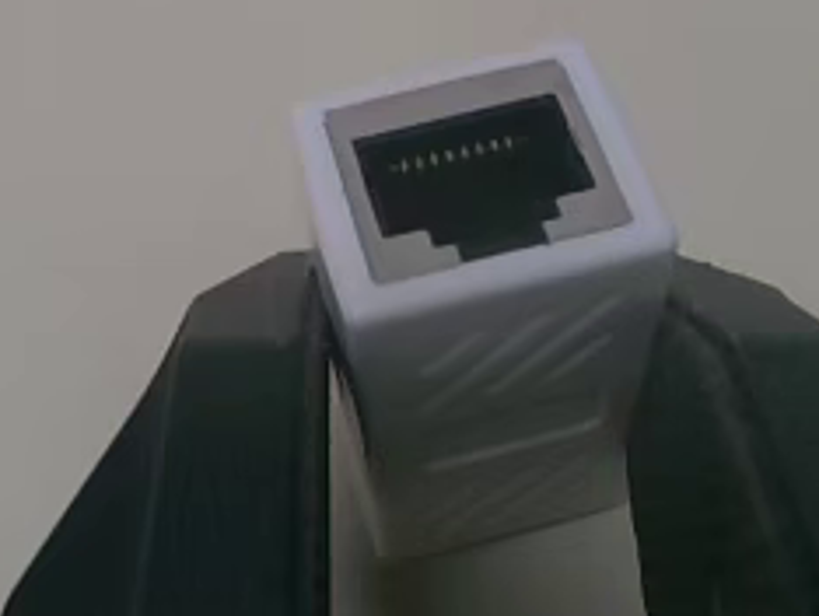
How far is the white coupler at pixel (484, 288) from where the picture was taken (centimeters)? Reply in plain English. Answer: The depth of the white coupler at pixel (484, 288) is 8.4 centimeters.
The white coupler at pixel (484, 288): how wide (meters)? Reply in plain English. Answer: The true width of the white coupler at pixel (484, 288) is 0.021 meters.
